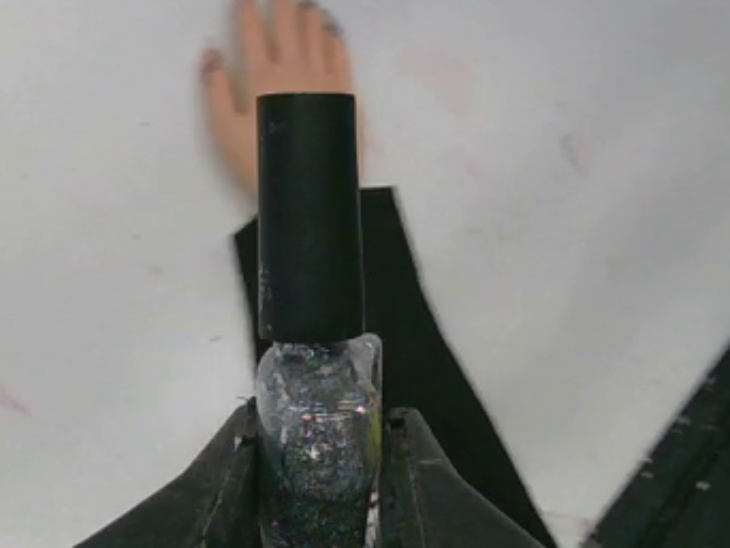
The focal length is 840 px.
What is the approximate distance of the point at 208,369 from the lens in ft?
1.420

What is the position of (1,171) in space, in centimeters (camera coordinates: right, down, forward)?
(-19.6, -5.5, 45.2)

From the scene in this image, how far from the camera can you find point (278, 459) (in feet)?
0.362

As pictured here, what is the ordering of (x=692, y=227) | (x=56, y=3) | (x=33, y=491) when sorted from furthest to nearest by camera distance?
(x=692, y=227), (x=56, y=3), (x=33, y=491)

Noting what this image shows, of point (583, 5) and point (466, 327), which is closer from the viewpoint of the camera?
point (466, 327)

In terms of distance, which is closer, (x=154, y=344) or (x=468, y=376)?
(x=154, y=344)

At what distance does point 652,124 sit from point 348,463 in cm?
53.1

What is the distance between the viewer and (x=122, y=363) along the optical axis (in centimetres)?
42.4

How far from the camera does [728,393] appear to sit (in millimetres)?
507

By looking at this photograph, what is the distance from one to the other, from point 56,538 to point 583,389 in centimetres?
29.4

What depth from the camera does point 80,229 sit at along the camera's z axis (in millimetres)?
449

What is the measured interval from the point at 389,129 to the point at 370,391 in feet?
1.395

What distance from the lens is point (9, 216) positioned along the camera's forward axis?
0.443 m

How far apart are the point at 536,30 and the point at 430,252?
203 mm

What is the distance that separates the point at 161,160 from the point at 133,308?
0.092 m

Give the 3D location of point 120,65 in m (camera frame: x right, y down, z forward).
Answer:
(-0.144, -0.122, 0.499)

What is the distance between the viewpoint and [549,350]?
0.488m

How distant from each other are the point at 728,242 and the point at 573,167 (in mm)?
117

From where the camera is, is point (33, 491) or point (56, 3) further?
point (56, 3)

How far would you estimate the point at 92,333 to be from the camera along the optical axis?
0.426 meters

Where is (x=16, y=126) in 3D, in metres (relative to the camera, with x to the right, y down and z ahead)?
(-0.193, -0.081, 0.466)

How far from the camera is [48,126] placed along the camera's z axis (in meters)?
0.470

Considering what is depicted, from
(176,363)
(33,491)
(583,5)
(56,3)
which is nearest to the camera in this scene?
(33,491)
